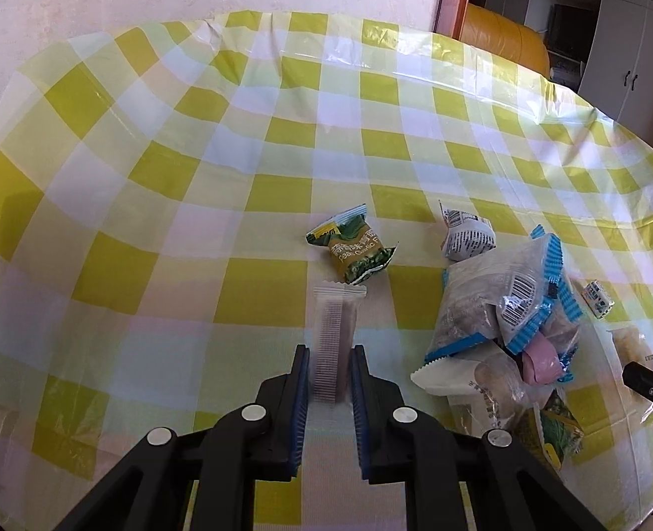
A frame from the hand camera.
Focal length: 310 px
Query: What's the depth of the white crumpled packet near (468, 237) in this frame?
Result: 21.8 cm
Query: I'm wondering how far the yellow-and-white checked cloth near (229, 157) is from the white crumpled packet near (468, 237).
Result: 23.4 cm
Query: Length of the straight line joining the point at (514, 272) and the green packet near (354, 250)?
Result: 10.5 cm
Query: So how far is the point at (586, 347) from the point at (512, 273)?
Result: 14.1 cm
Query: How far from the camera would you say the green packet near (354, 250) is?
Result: 20.6 cm
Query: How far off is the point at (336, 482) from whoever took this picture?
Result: 12.0 cm
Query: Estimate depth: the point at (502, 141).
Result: 38.5 cm
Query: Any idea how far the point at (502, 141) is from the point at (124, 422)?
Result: 53.4 cm
